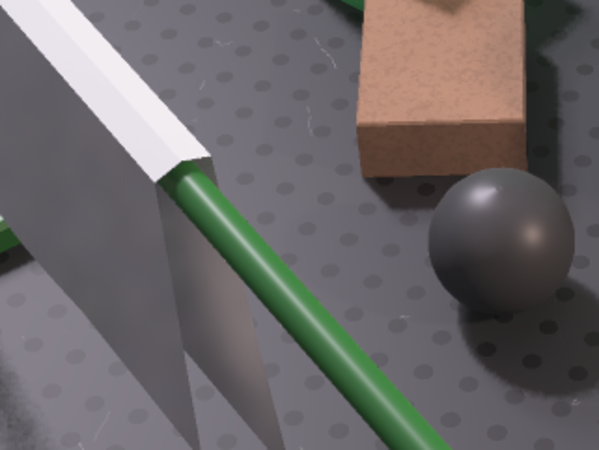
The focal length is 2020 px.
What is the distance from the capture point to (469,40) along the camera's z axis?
0.647 meters

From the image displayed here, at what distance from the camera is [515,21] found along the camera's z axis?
2.137 ft

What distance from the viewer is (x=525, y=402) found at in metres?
0.568

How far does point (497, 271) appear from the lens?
0.564m

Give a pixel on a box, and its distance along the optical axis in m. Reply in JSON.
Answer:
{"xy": [443, 83], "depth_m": 0.633}

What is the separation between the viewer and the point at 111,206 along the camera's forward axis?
0.391 metres

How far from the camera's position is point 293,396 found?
0.579 meters
